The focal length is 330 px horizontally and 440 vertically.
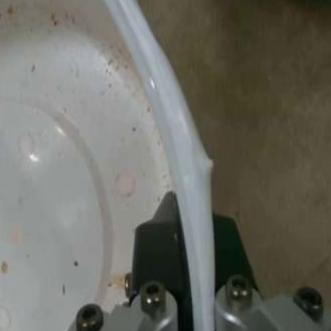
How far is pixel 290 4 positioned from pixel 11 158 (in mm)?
542

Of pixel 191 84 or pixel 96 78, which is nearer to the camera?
pixel 96 78

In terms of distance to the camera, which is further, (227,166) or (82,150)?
(227,166)

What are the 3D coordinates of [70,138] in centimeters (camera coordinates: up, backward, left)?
(1.2, -18.5, 5.4)

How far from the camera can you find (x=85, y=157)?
0.185 meters

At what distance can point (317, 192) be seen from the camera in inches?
23.43

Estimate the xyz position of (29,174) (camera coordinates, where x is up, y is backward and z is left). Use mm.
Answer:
(-4, -189, 80)

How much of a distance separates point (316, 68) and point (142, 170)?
503 millimetres

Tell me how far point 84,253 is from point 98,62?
81mm

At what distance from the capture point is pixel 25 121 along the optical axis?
0.188 metres

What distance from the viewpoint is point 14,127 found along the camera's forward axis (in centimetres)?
18.9

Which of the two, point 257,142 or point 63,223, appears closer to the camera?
point 63,223

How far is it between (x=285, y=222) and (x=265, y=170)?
0.081 meters

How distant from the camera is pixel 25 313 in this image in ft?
0.638

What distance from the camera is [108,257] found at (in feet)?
0.615

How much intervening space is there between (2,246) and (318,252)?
1.841ft

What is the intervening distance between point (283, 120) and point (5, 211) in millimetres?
521

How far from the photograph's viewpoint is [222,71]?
63.3 cm

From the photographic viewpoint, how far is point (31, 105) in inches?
7.35

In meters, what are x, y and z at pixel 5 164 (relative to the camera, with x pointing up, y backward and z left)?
(0.001, -0.191, 0.095)

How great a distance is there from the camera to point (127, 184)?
0.181 metres
